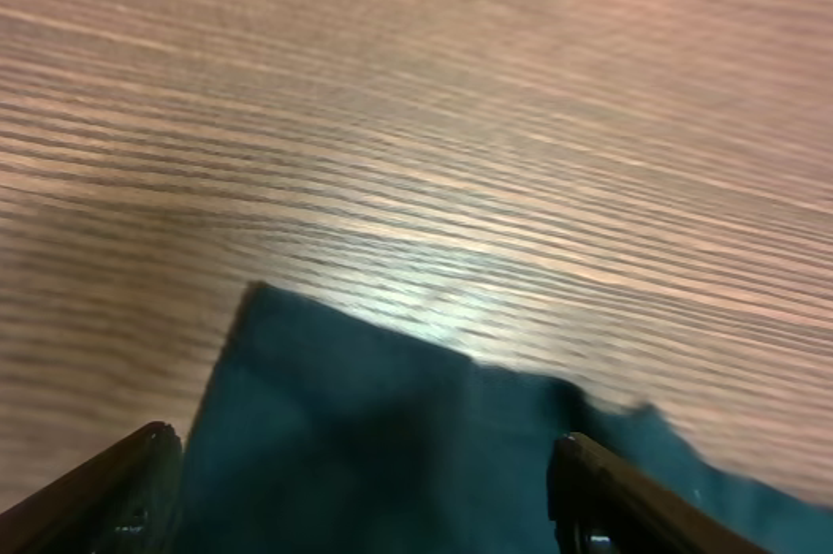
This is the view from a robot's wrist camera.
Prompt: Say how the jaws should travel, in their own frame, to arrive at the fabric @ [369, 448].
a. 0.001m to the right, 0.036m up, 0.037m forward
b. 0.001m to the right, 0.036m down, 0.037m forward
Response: b.

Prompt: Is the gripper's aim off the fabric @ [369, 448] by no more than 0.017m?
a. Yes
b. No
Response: b.

